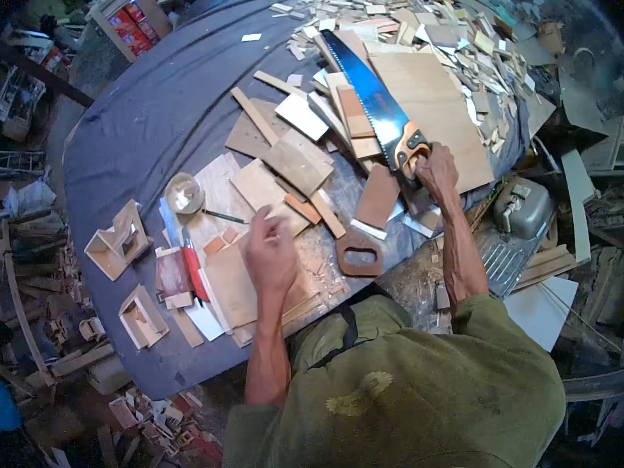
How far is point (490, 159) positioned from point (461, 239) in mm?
429

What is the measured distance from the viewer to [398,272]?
1.334 meters

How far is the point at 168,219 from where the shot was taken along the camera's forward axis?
1.709 ft

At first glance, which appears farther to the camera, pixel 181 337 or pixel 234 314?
pixel 181 337

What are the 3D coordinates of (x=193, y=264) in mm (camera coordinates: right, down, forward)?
(-273, 70, 503)

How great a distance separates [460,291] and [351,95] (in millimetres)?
473

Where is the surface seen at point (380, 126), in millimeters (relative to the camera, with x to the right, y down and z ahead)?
(154, -242, 486)

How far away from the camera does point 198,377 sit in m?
0.530

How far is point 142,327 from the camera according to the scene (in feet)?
1.738

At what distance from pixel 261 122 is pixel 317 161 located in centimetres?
18.3

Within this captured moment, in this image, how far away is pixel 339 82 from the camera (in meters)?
0.490

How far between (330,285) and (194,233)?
0.344 m

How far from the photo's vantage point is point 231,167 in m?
0.546

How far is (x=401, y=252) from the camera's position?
1.789ft

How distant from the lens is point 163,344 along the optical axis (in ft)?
1.771

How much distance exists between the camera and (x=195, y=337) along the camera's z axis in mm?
526

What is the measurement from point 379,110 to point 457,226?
316mm

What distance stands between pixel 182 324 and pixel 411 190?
2.175ft

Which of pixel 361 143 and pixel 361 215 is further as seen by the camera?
pixel 361 215

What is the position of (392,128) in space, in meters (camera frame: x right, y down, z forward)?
(0.183, -0.238, 0.485)
